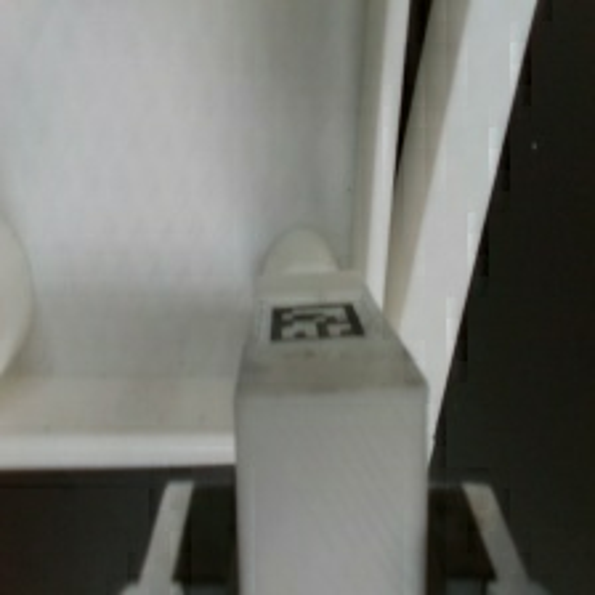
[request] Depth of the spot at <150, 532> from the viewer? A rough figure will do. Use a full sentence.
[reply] The range from the camera to the spot at <150, 532> is 18 centimeters.
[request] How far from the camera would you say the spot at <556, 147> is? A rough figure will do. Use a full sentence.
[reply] The z-distance from the camera to the spot at <556, 147> is 17 centimeters.
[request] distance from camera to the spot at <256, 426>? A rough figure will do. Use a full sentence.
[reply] The spot at <256, 426> is at a depth of 6 centimeters.
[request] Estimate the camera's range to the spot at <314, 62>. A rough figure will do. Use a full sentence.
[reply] The camera's distance to the spot at <314, 62> comes out to 15 centimeters.
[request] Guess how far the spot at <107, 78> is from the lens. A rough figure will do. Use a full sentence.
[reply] The range from the camera to the spot at <107, 78> is 14 centimeters.
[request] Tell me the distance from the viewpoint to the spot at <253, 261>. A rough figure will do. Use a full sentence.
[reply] The spot at <253, 261> sits 16 centimeters from the camera.
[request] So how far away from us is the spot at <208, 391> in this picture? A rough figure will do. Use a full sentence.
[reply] The camera's distance to the spot at <208, 391> comes out to 16 centimeters.
